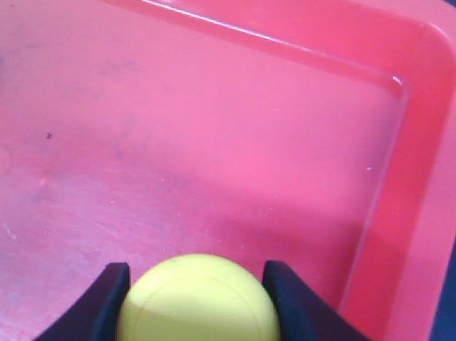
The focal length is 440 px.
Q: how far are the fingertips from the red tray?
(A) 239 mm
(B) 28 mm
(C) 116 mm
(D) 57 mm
(C) 116 mm
